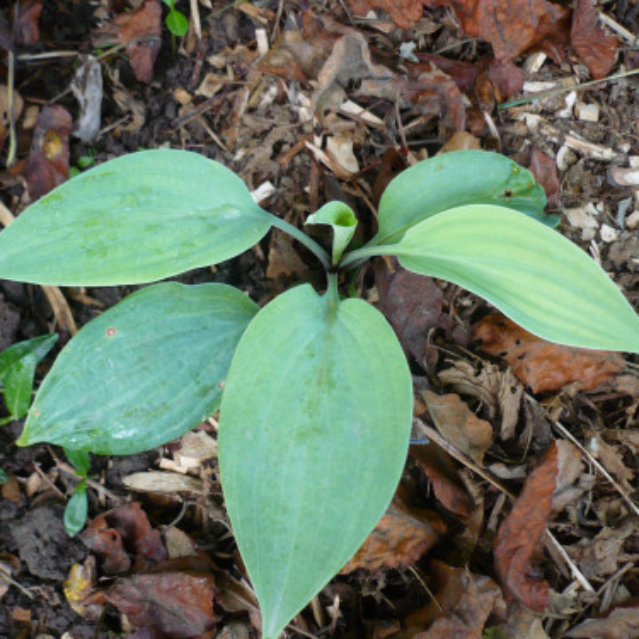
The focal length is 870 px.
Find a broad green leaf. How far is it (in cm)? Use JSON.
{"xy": [128, 225], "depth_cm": 35.1}
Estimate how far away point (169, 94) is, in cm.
46.7
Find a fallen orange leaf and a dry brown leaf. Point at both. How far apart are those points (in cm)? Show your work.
Fallen orange leaf: at (546, 356), depth: about 41.1 cm
Dry brown leaf: at (534, 523), depth: about 39.5 cm
Difference in the image plane: about 7.5 cm
Depth difference = 41.1 - 39.5 = 1.6 cm
Total distance = sqrt(difference in the image plane^2 + depth difference^2) = sqrt(7.5^2 + 1.6^2) = 7.7 cm
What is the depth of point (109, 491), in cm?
43.1
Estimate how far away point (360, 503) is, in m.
0.323
